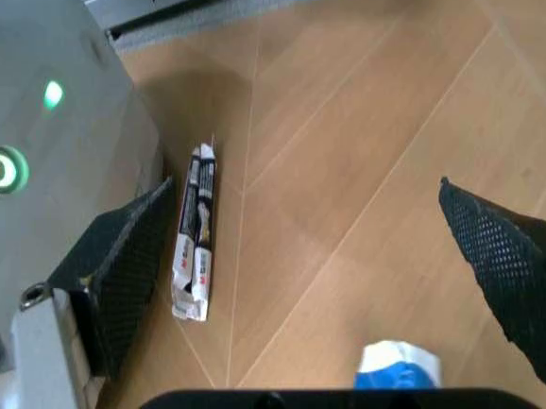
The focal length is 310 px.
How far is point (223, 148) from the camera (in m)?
0.481
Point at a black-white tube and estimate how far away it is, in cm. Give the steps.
Position in the image: (196, 233)
Opposite edges: (177, 231), (212, 232)
Apparent span = √((212 − 177)² + (232 − 231)²) = 35 px
Physical span ≈ 4.2 cm
Distance from the camera = focal length × physical span / apparent span = 310 × 4.2 / 35 = 37.2 cm
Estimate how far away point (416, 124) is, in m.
0.405
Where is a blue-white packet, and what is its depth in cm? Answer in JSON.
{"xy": [396, 371], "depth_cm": 22.6}
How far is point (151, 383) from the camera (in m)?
0.329
